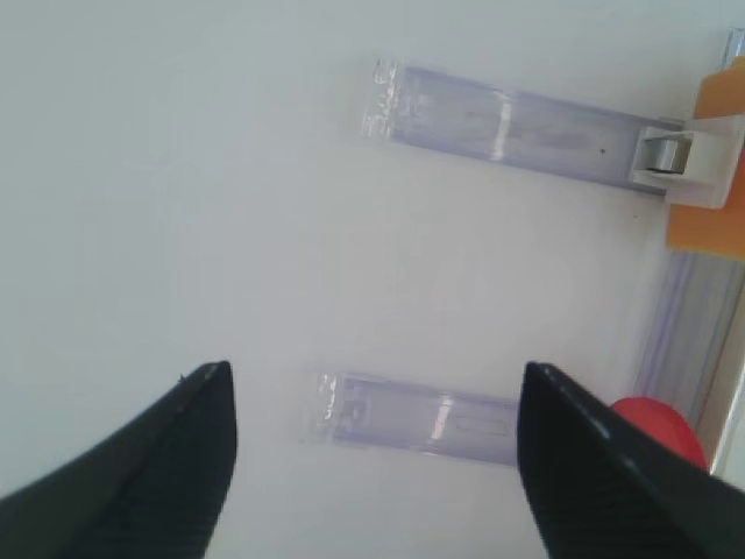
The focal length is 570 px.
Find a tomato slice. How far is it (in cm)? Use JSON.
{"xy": [669, 432], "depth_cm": 23.9}
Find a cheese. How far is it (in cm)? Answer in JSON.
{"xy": [722, 153], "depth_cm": 23.5}
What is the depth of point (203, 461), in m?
0.10
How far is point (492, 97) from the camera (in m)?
0.27
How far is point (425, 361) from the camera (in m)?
0.29
